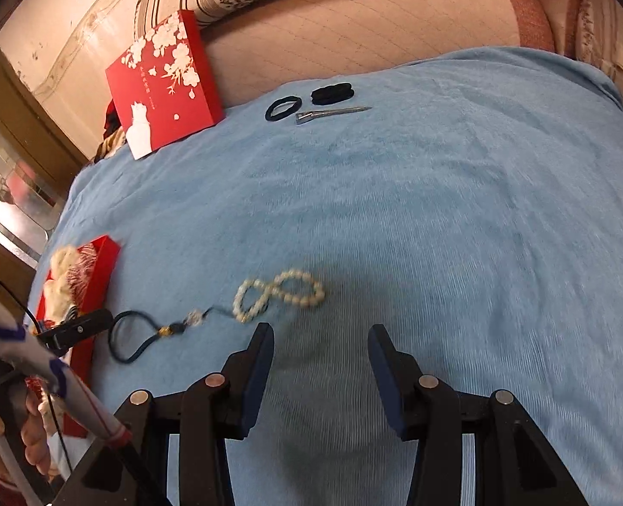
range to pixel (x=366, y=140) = 22.0 centimeters
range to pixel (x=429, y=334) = 12.6 centimeters
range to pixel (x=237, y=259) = 19.7 centimeters
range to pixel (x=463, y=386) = 10.3 centimeters
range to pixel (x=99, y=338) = 21.6 centimeters
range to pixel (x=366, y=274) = 15.8 centimeters
